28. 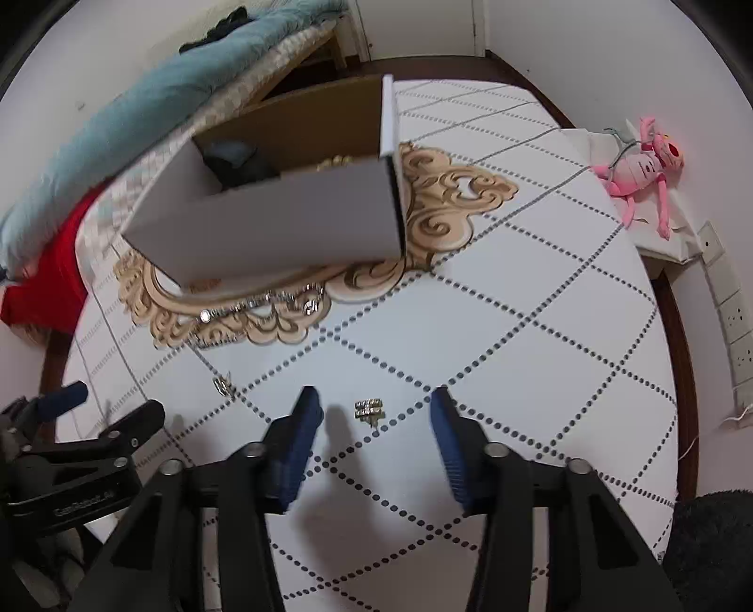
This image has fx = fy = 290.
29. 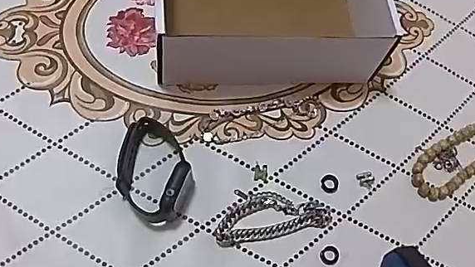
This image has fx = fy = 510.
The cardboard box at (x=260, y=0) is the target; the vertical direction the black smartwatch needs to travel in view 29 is up.
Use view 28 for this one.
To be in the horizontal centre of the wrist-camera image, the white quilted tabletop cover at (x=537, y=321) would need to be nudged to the left.
